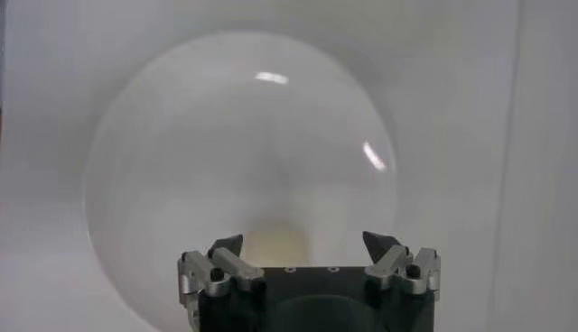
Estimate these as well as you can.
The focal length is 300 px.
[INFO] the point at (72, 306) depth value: 26.9 cm
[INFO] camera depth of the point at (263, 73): 30.0 cm
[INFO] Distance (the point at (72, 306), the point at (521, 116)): 59.4 cm
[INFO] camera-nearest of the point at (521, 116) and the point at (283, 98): The point at (283, 98)
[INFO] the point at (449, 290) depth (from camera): 41.3 cm
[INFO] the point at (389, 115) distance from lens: 36.4 cm
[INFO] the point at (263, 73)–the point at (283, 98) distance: 3.3 cm
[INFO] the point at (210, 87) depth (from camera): 28.8 cm
